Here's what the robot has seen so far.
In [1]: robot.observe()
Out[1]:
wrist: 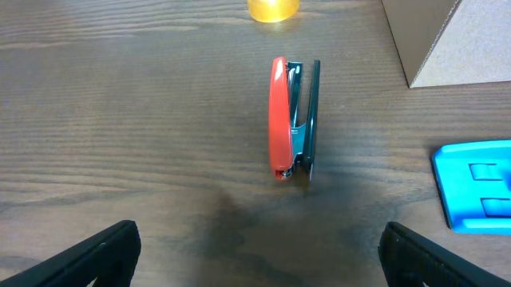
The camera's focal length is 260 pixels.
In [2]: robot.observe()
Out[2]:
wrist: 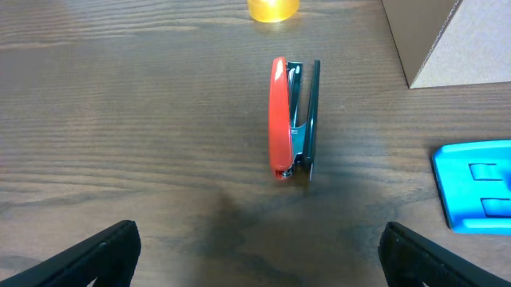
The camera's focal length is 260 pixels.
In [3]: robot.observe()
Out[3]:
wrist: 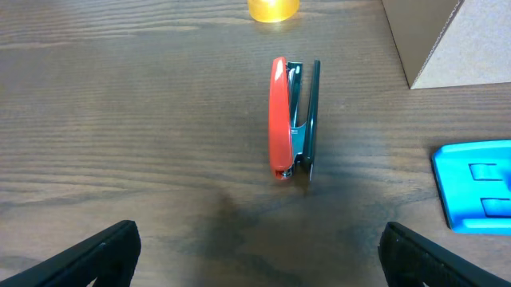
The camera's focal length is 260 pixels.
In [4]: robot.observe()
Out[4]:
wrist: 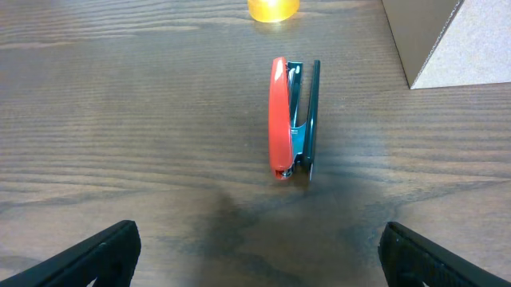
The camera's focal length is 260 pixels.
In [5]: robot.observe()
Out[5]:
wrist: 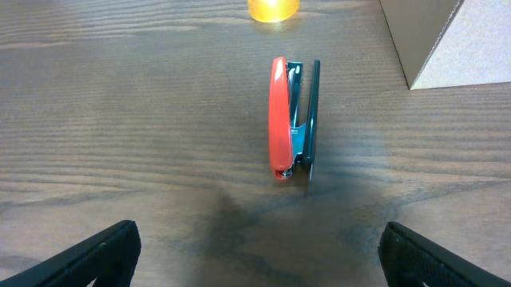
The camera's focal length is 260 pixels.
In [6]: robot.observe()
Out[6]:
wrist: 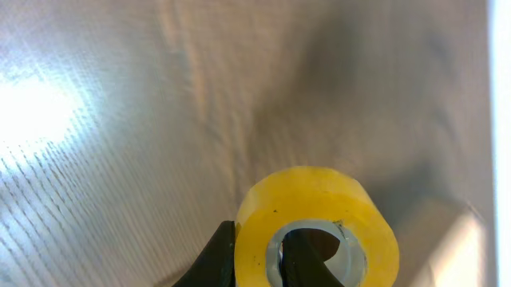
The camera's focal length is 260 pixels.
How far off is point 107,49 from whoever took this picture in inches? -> 7.4 in
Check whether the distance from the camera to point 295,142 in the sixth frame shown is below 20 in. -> yes
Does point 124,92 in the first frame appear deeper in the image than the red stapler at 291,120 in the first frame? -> yes
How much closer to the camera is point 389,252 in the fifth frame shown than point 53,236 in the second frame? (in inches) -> 4.0 in
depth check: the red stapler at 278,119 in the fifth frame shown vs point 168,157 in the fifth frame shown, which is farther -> point 168,157 in the fifth frame shown
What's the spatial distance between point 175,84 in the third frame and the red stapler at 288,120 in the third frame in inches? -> 4.9 in
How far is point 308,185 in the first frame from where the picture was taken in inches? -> 7.1 in
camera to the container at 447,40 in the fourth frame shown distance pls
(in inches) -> 6.2 in
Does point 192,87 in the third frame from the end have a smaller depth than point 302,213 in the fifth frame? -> no
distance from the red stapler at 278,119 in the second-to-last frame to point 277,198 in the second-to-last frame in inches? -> 2.1 in
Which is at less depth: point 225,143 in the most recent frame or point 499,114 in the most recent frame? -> point 225,143 in the most recent frame
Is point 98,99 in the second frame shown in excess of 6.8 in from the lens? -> yes
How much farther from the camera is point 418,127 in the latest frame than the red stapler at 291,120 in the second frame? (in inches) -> 4.5 in
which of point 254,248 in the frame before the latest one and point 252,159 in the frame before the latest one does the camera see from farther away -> point 252,159 in the frame before the latest one
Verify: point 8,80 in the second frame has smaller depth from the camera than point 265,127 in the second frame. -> no
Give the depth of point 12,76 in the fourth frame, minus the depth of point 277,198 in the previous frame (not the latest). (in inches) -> 4.2 in
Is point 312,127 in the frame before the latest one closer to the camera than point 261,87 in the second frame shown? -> yes
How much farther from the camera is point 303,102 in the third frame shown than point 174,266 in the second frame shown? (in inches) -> 1.7 in
